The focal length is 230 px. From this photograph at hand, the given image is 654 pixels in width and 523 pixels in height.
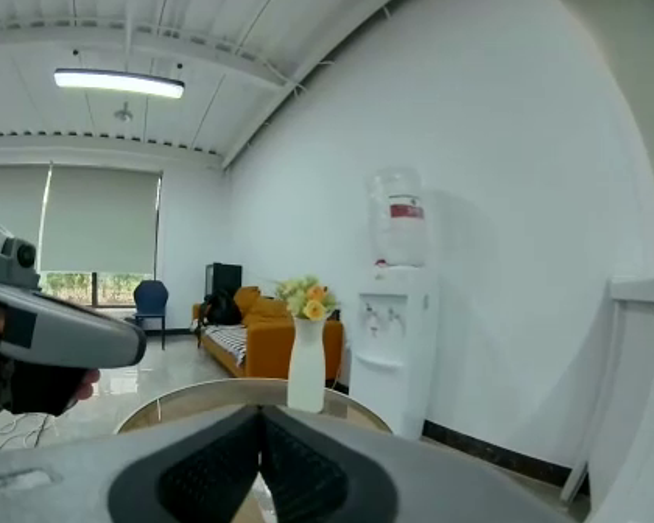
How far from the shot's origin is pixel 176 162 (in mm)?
3153

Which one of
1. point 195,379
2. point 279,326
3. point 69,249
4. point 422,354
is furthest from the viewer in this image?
point 69,249

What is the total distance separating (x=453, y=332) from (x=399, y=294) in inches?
15.01

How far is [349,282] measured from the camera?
164.1cm

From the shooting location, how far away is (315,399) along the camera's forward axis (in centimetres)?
51.9

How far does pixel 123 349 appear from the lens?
8.6cm

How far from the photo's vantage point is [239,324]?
7.047 ft

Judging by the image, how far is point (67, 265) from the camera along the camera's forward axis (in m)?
2.001

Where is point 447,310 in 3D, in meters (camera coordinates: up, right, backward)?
(-0.225, 0.596, -1.131)

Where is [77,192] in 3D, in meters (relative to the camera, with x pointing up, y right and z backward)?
(1.158, -3.482, -2.136)

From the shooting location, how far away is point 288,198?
229.0 cm

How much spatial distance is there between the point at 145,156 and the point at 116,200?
81.9 cm

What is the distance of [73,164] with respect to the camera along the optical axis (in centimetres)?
205.9

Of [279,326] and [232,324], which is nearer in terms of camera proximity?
[279,326]

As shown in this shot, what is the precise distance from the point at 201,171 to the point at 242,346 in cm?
329.0

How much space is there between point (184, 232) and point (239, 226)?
92.0cm

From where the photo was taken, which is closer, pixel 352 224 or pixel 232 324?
pixel 352 224

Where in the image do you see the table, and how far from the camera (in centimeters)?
(172, 405), 46.1 centimeters
